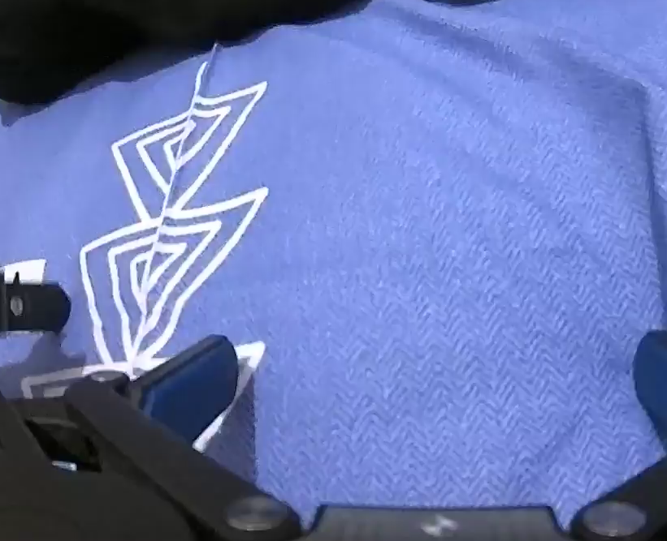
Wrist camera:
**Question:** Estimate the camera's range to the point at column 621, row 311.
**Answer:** 152 millimeters

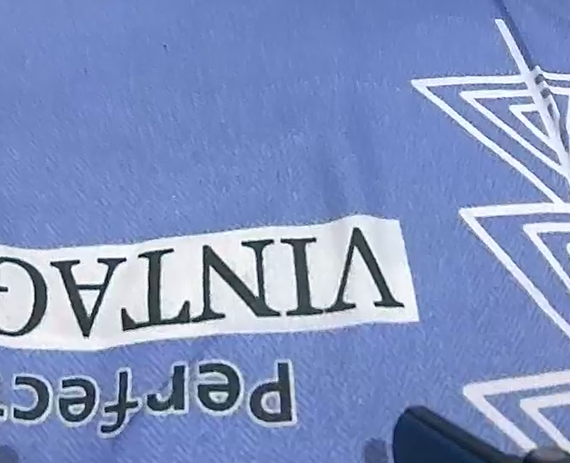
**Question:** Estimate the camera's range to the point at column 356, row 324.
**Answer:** 209 millimeters

